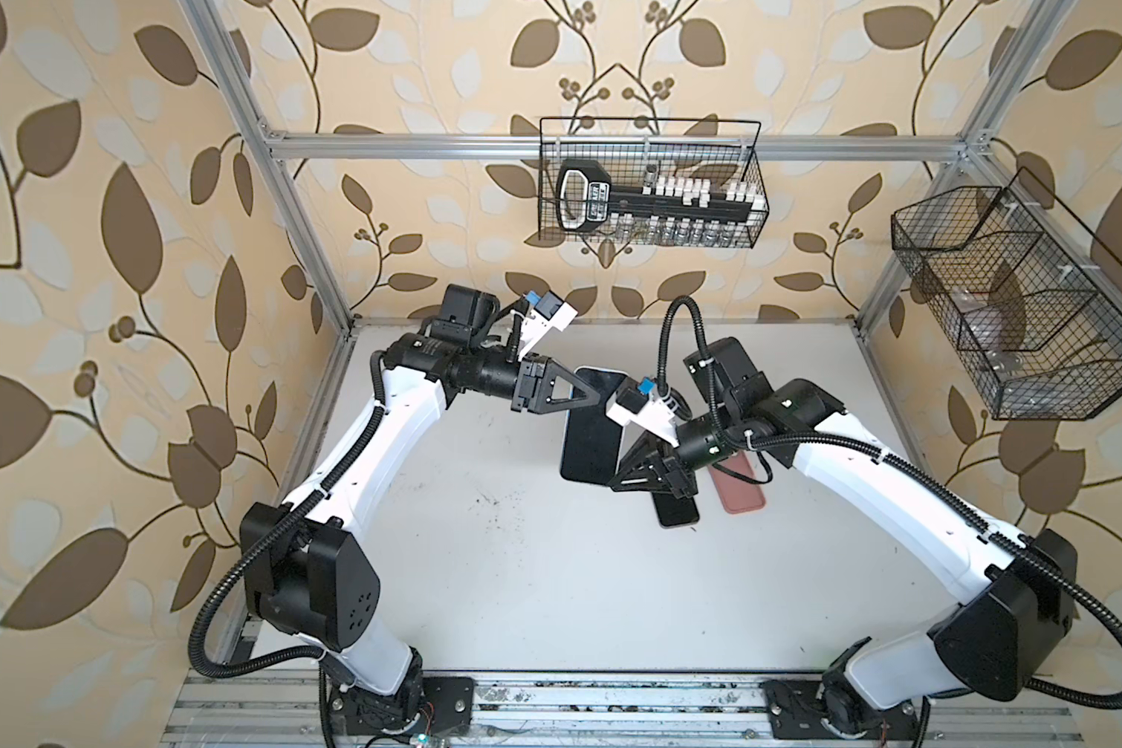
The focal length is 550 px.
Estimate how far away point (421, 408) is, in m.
0.543
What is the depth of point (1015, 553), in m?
0.419
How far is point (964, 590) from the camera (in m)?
0.438
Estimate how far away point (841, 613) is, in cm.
84.3
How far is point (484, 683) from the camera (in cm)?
79.0
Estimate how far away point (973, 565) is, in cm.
42.7
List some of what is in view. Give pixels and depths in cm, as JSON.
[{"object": "aluminium front rail", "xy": [659, 719], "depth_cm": 74.8}, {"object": "side wire basket", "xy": [978, 260], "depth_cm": 87.8}]
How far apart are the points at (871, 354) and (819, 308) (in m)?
0.154
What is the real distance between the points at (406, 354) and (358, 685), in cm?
37.9
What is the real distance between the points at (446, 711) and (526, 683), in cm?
11.4
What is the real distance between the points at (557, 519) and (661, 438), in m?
0.370
